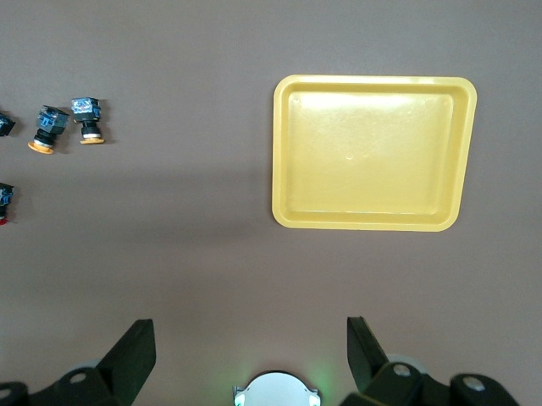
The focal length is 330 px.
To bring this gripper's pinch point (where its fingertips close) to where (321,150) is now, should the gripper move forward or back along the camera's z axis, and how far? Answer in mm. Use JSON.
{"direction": "forward", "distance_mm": 423}

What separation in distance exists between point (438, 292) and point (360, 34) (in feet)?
1.646

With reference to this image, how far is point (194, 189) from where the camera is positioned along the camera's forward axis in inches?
24.22

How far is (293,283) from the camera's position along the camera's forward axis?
65.3cm

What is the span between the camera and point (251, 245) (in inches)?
25.10

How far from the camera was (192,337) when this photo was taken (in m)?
0.696

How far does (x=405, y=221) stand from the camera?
1.950 feet

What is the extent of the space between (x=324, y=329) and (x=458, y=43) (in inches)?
22.71

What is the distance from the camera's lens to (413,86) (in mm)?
539

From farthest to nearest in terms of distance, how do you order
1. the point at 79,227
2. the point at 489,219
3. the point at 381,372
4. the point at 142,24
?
the point at 79,227
the point at 489,219
the point at 142,24
the point at 381,372

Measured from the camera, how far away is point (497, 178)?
1.908ft

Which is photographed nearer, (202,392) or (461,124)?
(461,124)

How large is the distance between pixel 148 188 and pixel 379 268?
1.542 ft

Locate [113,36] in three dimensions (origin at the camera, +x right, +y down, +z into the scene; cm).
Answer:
(-27.1, -28.6, 55.4)

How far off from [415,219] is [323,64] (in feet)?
1.049

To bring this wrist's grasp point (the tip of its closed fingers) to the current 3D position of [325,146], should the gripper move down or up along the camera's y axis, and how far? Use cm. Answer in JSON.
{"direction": "up", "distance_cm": 16.3}

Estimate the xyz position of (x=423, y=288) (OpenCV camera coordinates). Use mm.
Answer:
(298, 167, 643)

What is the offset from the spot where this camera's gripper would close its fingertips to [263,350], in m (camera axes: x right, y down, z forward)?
(-0.009, 0.253, 0.533)

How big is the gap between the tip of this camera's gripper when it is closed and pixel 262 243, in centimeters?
47.2

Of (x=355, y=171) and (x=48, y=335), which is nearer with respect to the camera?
(x=355, y=171)

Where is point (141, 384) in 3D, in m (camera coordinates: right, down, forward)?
(-0.054, 0.073, 0.132)

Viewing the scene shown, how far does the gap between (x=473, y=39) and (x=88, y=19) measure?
640 mm

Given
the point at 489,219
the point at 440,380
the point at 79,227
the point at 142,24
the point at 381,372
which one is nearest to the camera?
the point at 381,372

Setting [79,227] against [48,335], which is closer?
[79,227]

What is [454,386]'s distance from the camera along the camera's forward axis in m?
0.096

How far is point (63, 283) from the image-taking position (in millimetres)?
679

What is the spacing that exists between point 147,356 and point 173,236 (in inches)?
20.42
